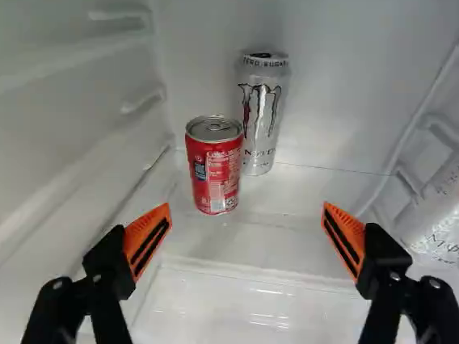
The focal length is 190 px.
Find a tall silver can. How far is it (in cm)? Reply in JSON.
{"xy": [263, 72], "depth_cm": 19.4}
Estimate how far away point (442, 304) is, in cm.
8.8
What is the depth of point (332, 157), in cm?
31.8
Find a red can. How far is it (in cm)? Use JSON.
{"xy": [214, 137], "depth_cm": 17.0}
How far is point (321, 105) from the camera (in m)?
0.271
